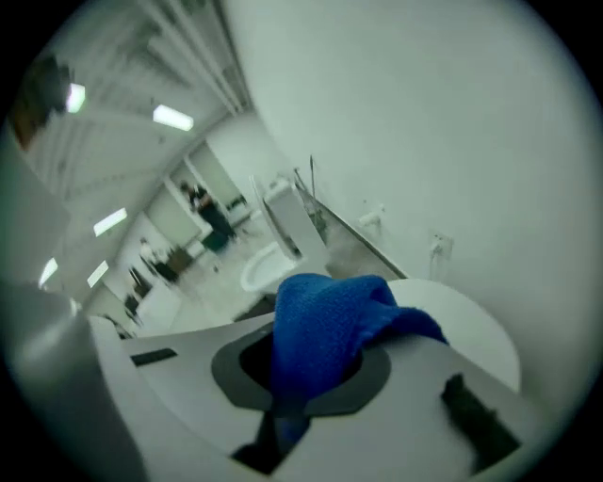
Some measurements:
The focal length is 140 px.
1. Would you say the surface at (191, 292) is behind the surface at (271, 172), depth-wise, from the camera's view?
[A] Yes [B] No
[B]
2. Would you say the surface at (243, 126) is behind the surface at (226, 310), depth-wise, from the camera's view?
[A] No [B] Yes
[B]
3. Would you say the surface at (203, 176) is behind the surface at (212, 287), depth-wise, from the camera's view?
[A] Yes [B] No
[A]
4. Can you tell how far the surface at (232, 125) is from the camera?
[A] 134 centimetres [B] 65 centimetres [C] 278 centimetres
[C]
